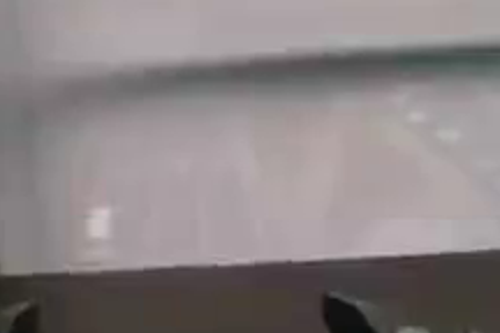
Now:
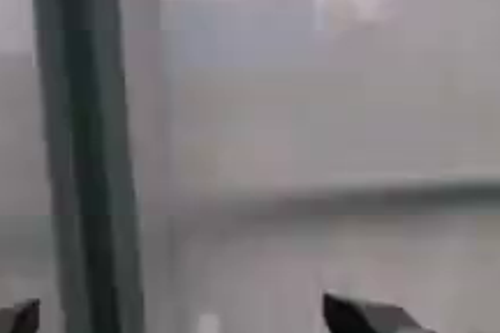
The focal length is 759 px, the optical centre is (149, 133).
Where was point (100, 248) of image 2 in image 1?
out of view
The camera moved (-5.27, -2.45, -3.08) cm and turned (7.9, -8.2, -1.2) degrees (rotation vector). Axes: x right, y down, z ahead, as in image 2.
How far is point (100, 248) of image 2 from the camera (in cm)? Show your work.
Same point in image 1: out of view, so can't triangulate
Estimated depth ≈ 90.2 cm
